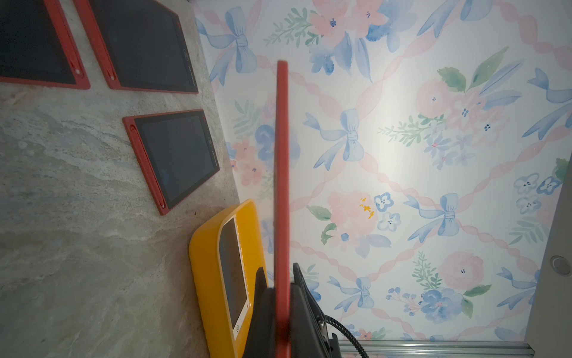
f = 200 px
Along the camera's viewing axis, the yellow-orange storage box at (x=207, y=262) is 37cm out.
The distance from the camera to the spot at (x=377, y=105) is 53cm.
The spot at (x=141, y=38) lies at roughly 32cm from the camera.
